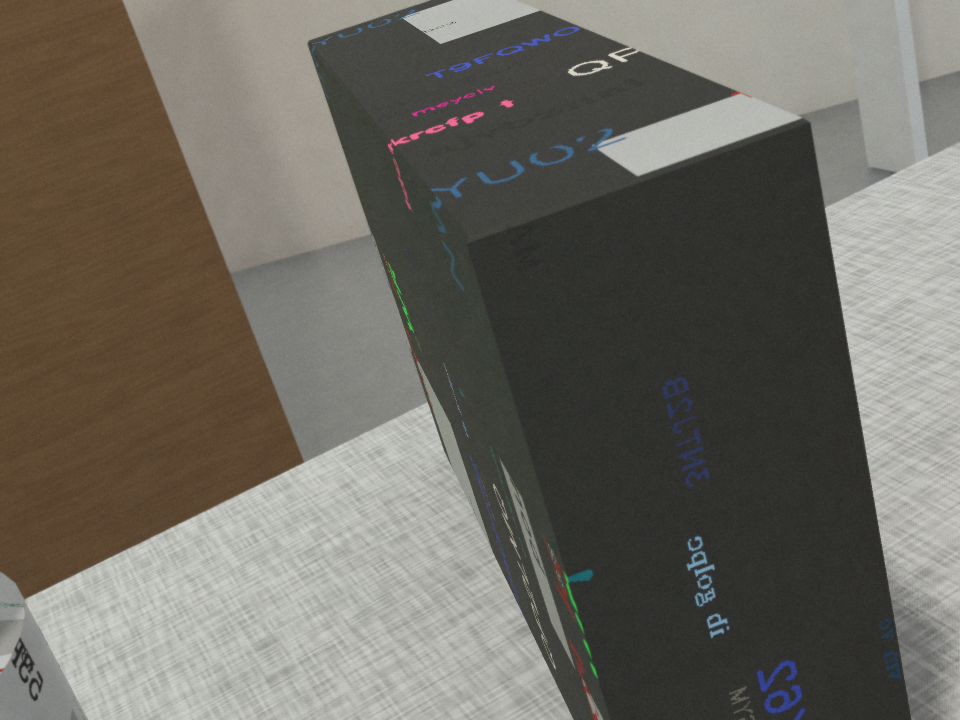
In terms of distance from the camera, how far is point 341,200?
325.3cm

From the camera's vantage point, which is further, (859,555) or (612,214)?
(859,555)

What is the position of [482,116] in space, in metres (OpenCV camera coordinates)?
(0.000, -0.048, 0.249)

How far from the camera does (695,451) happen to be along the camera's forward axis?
21.2 cm

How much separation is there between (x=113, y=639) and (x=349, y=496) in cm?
9.1

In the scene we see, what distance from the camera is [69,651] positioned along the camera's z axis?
1.322 ft

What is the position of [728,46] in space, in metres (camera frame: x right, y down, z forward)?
(0.613, -0.774, 3.115)

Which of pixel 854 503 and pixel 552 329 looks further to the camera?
pixel 854 503

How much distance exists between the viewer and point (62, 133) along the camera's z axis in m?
1.705

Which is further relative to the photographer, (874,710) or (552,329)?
(874,710)

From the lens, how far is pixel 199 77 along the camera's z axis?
310.8cm

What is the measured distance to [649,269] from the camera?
198mm

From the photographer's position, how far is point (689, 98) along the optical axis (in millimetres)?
221

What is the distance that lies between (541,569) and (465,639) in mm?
105

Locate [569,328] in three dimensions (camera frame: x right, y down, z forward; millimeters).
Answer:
(14, -5, 198)

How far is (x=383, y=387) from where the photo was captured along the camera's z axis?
96.05 inches

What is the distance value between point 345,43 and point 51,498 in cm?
161.2

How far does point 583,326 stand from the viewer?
19.9 cm

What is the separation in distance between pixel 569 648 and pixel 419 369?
0.177 metres

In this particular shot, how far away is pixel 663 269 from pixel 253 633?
0.231m

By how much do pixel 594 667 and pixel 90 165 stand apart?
1639 millimetres
